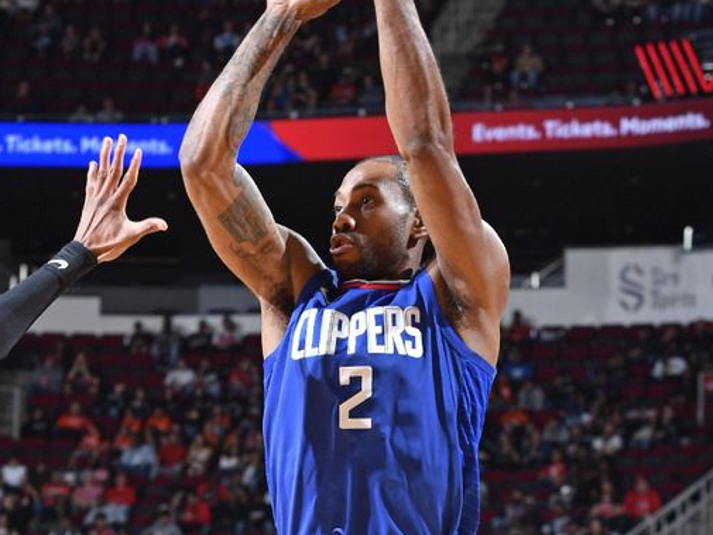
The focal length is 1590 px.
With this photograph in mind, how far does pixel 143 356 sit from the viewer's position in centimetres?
2210

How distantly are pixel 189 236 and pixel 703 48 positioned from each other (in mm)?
8920

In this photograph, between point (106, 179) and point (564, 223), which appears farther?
point (564, 223)

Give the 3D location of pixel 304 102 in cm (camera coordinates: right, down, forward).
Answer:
(-74, -233, 2237)

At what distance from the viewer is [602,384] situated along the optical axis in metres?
20.6

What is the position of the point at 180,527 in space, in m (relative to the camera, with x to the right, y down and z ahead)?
(-2.05, 3.01, 18.29)

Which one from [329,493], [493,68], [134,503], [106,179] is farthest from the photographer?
[493,68]

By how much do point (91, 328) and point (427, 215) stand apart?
19.7 metres

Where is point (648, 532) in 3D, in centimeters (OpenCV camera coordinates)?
(326, 296, 1772)

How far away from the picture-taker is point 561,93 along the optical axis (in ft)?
73.2

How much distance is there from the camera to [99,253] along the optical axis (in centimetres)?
482

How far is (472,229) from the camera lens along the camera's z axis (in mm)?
4105

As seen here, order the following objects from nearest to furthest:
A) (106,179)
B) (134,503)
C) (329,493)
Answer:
(329,493)
(106,179)
(134,503)

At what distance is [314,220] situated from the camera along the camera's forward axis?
25588mm

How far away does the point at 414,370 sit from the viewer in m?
4.08

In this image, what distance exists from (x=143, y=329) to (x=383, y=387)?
62.4 ft

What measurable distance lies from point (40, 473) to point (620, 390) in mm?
7414

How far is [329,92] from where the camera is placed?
2274cm

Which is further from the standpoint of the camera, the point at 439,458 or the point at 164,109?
the point at 164,109

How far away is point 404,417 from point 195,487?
50.3 feet

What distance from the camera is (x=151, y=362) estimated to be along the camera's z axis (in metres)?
22.0

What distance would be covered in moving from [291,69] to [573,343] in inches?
227

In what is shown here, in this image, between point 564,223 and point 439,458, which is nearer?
point 439,458
